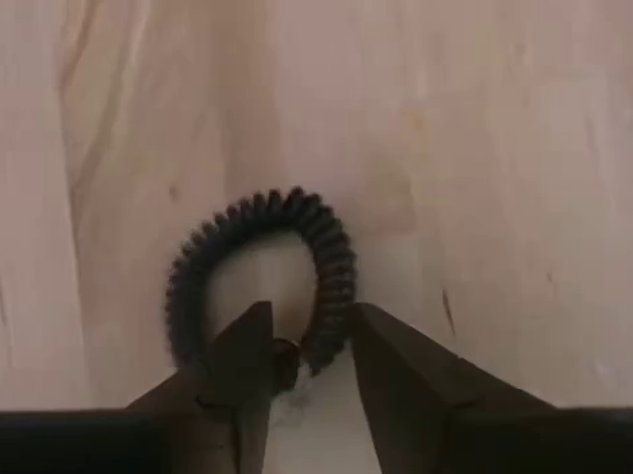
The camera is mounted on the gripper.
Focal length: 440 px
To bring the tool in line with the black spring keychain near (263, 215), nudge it left.
